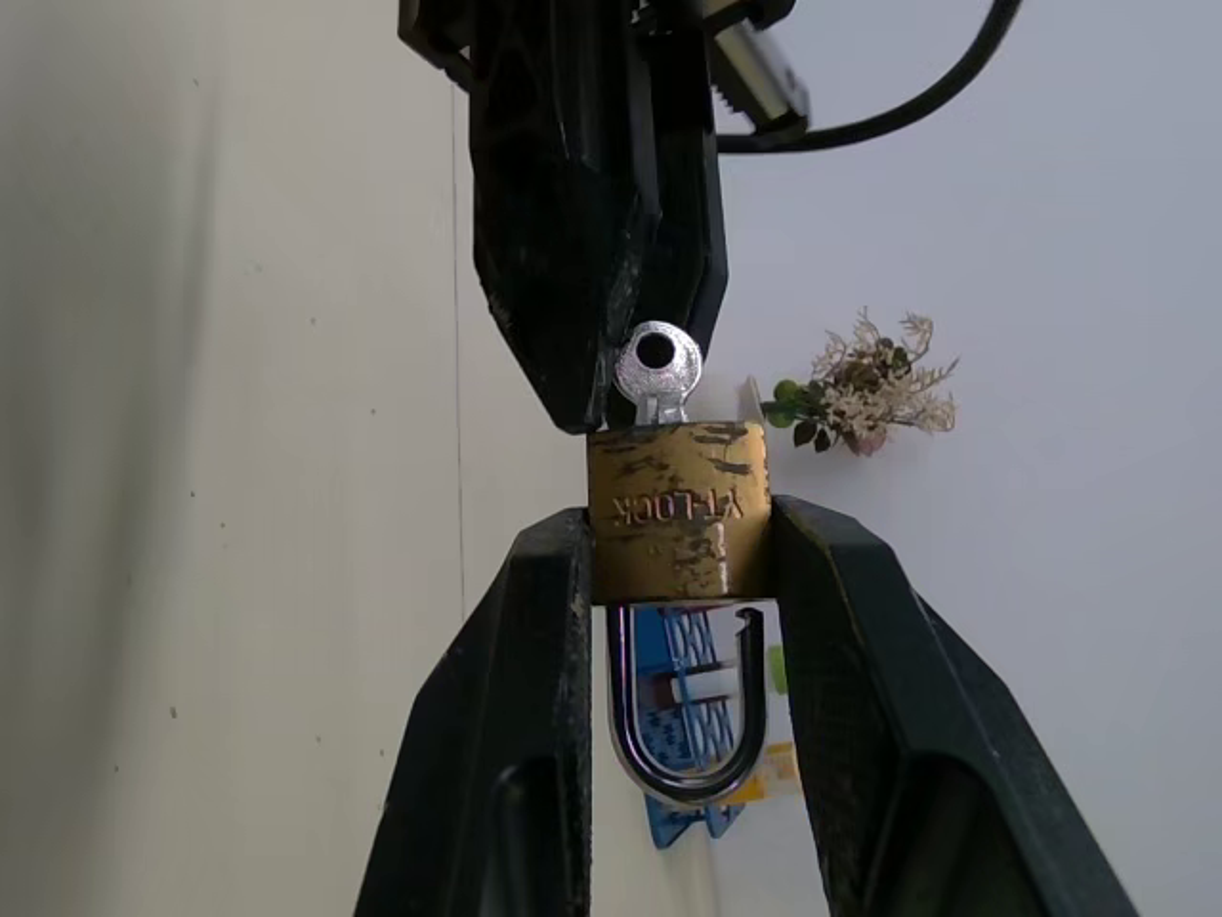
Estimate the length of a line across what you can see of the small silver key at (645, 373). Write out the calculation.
Actual span ≈ 1.2 cm
Edge pixels: (615, 373), (701, 373)
Span in the image = 701 − 615 = 86 px
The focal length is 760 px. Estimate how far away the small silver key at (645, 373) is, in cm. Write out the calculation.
Distance = focal length × actual span ÷ span in the image = 760 × 1.2 ÷ 86 = 10.6 cm
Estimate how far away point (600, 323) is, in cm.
10.7
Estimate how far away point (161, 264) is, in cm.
24.4
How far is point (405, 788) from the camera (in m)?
0.062
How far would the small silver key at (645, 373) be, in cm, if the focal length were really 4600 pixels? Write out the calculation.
Distance = focal length × actual span ÷ span in the image = 4600 × 1.2 ÷ 86 = 64.2 cm
